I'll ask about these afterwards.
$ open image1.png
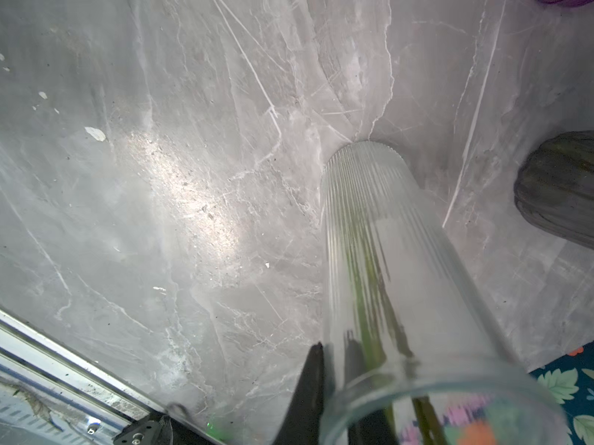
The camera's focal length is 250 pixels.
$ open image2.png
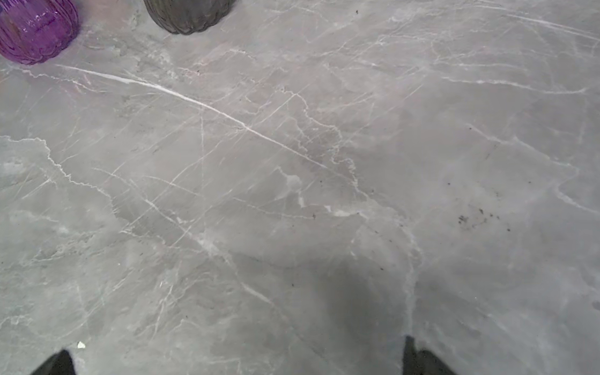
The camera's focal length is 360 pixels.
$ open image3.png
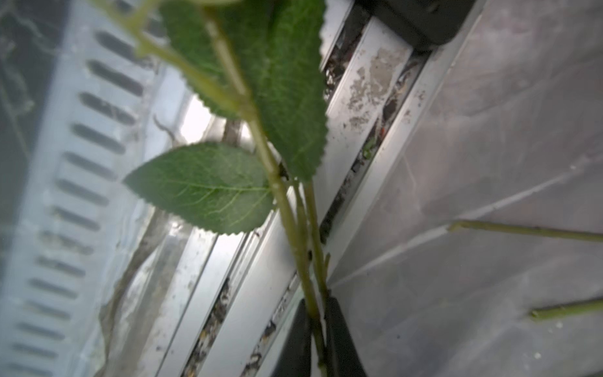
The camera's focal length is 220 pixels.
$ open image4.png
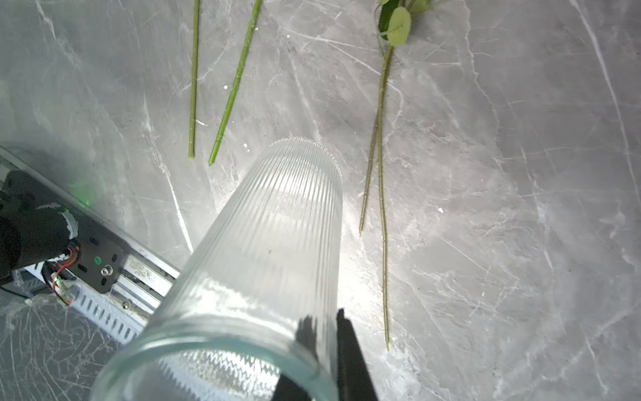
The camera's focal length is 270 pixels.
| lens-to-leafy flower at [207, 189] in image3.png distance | 8 cm |
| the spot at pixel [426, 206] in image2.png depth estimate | 25 cm |
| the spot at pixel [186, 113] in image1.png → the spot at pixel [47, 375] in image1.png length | 33 cm |
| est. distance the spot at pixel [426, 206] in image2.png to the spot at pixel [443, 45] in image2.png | 14 cm |
